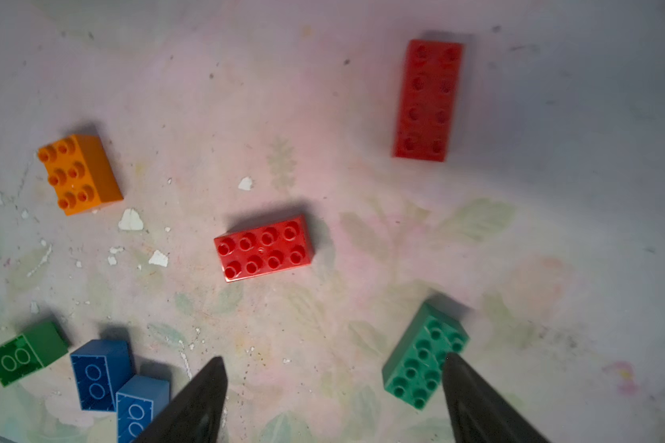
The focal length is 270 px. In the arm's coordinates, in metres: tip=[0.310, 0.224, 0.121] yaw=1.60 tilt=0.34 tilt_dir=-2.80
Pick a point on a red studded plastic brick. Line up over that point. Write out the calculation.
Red studded plastic brick: at (433, 59)
Where the gripper would land: (344, 262)
Gap right in the image ≈ 0.051 m
Gap up in the image ≈ 0.126 m
Image right, in the arm's axes = (cos(yaw), sin(yaw)) = (cos(1.60), sin(1.60)) = (-0.029, 1.000)
Image up, in the arm's axes = (-sin(yaw), cos(yaw)) = (-1.000, -0.029)
Move = gap right * image right + gap up * image up = 0.051 * (-0.029, 1.000) + 0.126 * (-1.000, -0.029) = (-0.127, 0.047) m
New position = tip + move = (0.310, 0.224) + (-0.127, 0.047) = (0.183, 0.271) m
Length of the move = sqrt((-0.127)^2 + 0.047^2) = 0.135 m
Already lined up (within 0.02 m)? 0.135 >= 0.02, so no
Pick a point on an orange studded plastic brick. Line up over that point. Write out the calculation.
Orange studded plastic brick: at (81, 176)
Where the gripper would land: (344, 262)
Gap right in the image ≈ -0.189 m
Gap up in the image ≈ 0.059 m
Image right, in the arm's axes = (cos(yaw), sin(yaw)) = (cos(1.60), sin(1.60)) = (-0.029, 1.000)
Image up, in the arm's axes = (-sin(yaw), cos(yaw)) = (-1.000, -0.029)
Move = gap right * image right + gap up * image up = -0.189 * (-0.029, 1.000) + 0.059 * (-1.000, -0.029) = (-0.054, -0.191) m
New position = tip + move = (0.310, 0.224) + (-0.054, -0.191) = (0.256, 0.033) m
Length of the move = sqrt((-0.054)^2 + (-0.191)^2) = 0.198 m
Already lined up (within 0.02 m)? 0.198 >= 0.02, so no
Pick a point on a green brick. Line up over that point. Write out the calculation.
Green brick: at (38, 347)
Where the gripper would land: (344, 262)
Gap right in the image ≈ -0.248 m
Gap up in the image ≈ -0.071 m
Image right, in the arm's axes = (cos(yaw), sin(yaw)) = (cos(1.60), sin(1.60)) = (-0.029, 1.000)
Image up, in the arm's axes = (-sin(yaw), cos(yaw)) = (-1.000, -0.029)
Move = gap right * image right + gap up * image up = -0.248 * (-0.029, 1.000) + (-0.071) * (-1.000, -0.029) = (0.078, -0.246) m
New position = tip + move = (0.310, 0.224) + (0.078, -0.246) = (0.388, -0.022) m
Length of the move = sqrt(0.078^2 + (-0.246)^2) = 0.258 m
Already lined up (within 0.02 m)? 0.258 >= 0.02, so no
